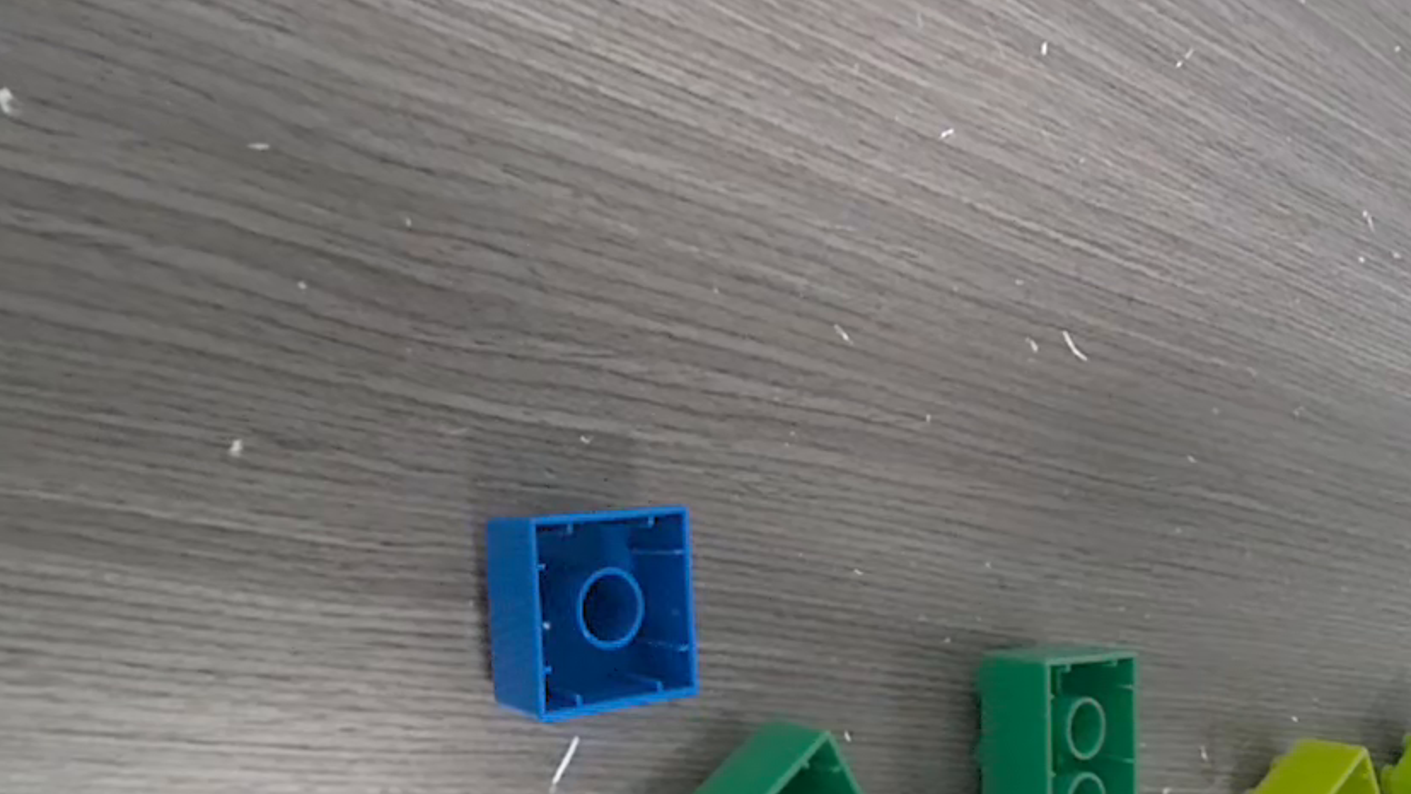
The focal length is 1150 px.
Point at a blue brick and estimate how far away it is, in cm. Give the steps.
Location: (580, 576)
Opposite edges: (585, 514), (598, 709)
Size in the image = √((598 - 585)² + (709 - 514)²) = 195 px
True size ≈ 3.2 cm
Distance = focal length · true size / size in the image = 1150 · 3.2 / 195 = 18.9 cm
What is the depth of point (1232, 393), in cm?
32.5
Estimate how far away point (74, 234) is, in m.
0.173
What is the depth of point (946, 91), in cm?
26.8
